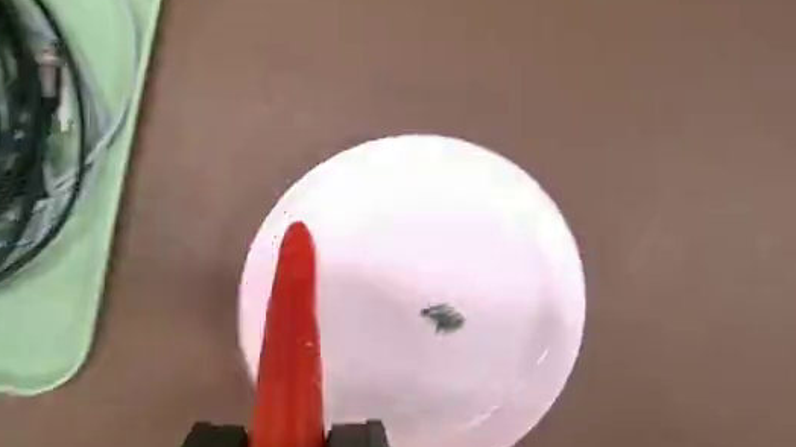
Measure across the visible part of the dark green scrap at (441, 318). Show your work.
Physical span ≈ 2.1 cm
Opposite edges: (426, 318), (464, 318)
Apparent span = 464 − 426 = 38 px
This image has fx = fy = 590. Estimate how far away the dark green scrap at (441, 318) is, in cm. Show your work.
Distance = focal length × physical span / apparent span = 590 × 2.1 / 38 = 32.6 cm
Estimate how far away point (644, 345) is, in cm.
33.9
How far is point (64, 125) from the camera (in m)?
0.307
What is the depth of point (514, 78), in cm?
32.4
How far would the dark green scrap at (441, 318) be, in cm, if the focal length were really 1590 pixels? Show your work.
Distance = focal length × physical span / apparent span = 1590 × 2.1 / 38 = 87.9 cm
